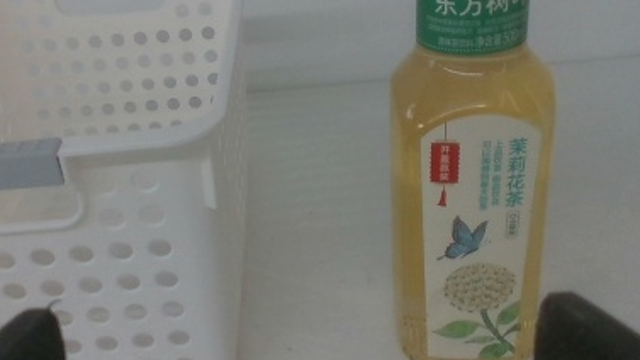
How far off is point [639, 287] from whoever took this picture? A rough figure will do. The camera is 40 centimetres from point [639, 287].
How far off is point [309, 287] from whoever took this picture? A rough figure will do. The camera is 42 centimetres from point [309, 287].
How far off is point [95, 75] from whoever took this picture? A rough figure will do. The camera is 50 centimetres from point [95, 75].
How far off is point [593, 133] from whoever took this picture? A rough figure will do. The camera is 54 centimetres from point [593, 133].
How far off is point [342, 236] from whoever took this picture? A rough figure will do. The camera is 46 centimetres from point [342, 236].
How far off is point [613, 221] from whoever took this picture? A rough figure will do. The camera is 45 centimetres from point [613, 221].
